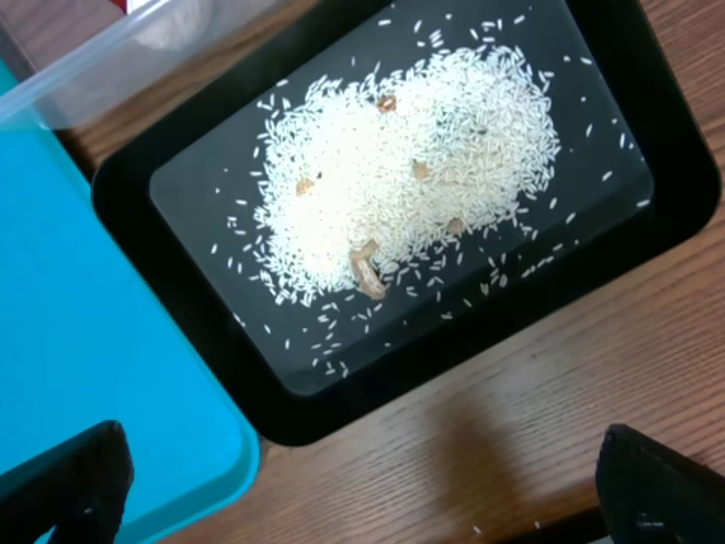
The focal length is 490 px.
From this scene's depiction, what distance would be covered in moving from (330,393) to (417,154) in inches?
6.10

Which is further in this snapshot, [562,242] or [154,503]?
[154,503]

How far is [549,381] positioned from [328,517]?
17.7 centimetres

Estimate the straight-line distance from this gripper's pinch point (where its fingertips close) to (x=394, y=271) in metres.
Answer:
0.200

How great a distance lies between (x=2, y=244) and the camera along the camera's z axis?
29.9 centimetres

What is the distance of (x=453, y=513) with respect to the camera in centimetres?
33.6

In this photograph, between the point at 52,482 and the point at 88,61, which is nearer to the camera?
the point at 52,482

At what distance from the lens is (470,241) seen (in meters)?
0.284

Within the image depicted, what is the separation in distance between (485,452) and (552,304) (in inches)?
4.64

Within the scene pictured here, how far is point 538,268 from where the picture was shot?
28.7 cm

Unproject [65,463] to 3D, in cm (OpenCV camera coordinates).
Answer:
(-4.6, 3.0, 7.6)

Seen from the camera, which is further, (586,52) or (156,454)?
(156,454)

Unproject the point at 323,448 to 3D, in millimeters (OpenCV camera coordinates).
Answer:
(-26, 117, 327)

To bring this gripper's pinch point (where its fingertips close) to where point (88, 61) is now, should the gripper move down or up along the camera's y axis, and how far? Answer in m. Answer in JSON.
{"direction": "up", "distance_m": 0.112}

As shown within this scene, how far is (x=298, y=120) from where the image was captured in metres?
0.272

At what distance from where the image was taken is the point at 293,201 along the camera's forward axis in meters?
0.282

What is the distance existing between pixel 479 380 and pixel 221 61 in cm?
24.3

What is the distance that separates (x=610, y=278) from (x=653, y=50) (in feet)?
0.360

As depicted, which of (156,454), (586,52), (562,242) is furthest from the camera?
(156,454)

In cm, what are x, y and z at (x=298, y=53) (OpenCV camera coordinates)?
(-3.3, -11.4, 25.5)

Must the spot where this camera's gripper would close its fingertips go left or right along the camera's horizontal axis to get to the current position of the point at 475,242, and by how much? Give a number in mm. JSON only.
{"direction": "right", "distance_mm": 66}

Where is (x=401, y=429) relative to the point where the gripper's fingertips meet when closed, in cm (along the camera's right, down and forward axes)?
(2.6, 6.9, 22.7)

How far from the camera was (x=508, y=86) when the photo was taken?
261mm

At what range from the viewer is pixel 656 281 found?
0.288 m

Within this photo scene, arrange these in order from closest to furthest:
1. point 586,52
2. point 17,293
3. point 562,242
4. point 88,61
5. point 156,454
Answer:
point 88,61 < point 586,52 < point 562,242 < point 17,293 < point 156,454

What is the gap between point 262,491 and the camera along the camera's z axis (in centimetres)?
33.8

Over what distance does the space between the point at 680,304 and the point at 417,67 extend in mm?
208
